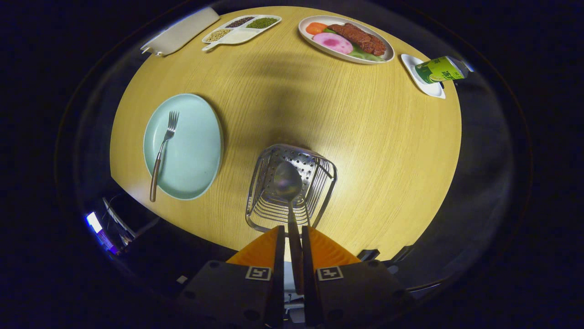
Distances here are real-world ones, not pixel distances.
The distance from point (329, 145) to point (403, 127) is 0.155 metres.
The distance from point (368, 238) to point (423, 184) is 0.187 metres.
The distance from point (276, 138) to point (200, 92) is 0.185 metres.
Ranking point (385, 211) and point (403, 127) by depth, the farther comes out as point (385, 211).
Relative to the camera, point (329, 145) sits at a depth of 0.224 metres.
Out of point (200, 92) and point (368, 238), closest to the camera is point (200, 92).
